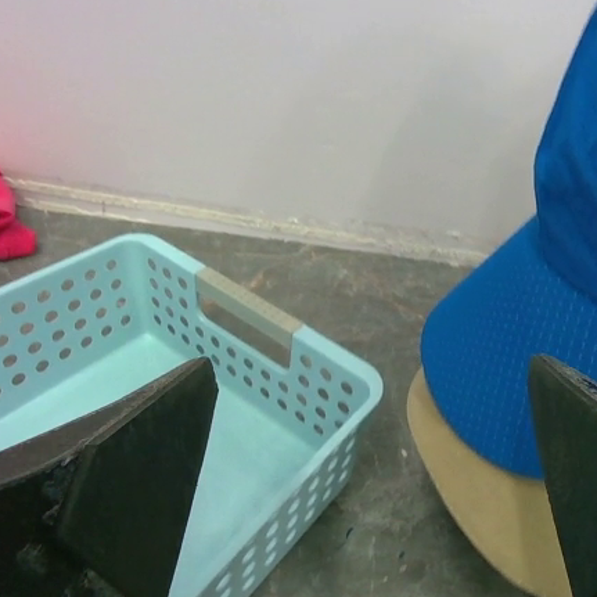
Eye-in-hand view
From the camera's view, which way, right or left, would the gripper need to slide to meet the blue brim at (513, 310)?
Answer:
right
To slide the blue brim at (513, 310) away from the centre of the photo, which side of it should I push, right or left?
Answer:
left
